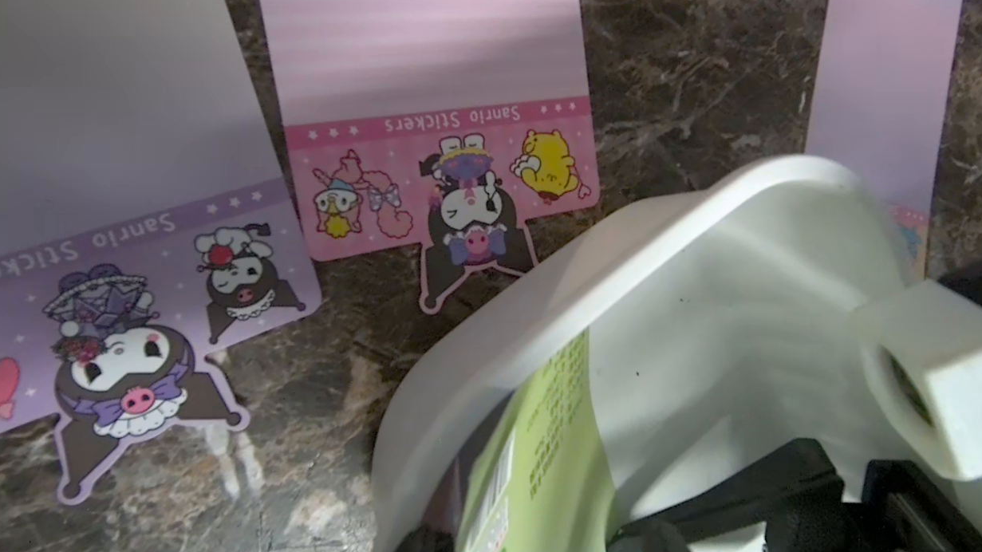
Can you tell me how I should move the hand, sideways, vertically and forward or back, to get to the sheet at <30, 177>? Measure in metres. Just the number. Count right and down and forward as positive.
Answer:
[-0.112, -0.046, +0.052]
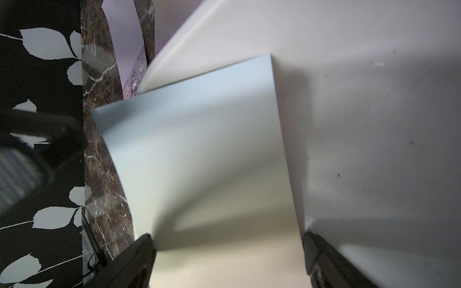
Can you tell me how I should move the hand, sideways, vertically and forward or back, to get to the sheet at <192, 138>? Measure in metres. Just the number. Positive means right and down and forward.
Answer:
[-0.018, -0.056, +0.010]
